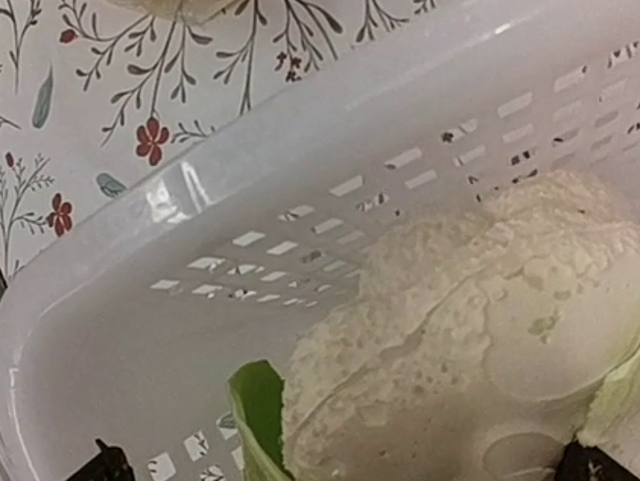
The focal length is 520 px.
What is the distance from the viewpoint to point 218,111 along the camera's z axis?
0.19 meters

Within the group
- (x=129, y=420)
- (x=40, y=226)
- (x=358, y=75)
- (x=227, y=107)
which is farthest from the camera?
(x=40, y=226)

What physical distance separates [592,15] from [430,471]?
0.08 m

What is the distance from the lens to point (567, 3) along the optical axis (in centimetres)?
6.1

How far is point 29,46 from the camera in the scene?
0.738 feet

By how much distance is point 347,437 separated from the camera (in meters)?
0.09

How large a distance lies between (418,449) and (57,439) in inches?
3.02

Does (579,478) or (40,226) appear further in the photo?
(40,226)

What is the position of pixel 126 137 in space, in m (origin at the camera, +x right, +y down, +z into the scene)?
(-0.082, -0.043, 0.207)

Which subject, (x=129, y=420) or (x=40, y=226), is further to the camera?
(x=40, y=226)

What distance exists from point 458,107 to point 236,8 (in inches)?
5.79

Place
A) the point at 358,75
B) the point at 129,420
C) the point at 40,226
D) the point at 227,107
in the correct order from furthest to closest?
1. the point at 40,226
2. the point at 227,107
3. the point at 129,420
4. the point at 358,75

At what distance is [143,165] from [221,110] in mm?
42

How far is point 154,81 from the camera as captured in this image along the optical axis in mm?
202

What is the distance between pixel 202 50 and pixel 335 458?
0.16 m

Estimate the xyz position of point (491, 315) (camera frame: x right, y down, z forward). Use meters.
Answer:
(0.028, 0.012, 0.081)

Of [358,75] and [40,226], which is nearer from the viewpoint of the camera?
[358,75]

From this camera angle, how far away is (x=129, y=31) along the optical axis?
0.20m

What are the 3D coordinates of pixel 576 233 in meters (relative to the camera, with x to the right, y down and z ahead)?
(0.045, -0.001, 0.084)

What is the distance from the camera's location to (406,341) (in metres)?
0.08

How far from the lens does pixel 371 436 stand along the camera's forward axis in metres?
0.09

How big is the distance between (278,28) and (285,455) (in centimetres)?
15.1

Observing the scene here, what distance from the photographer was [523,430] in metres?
0.08
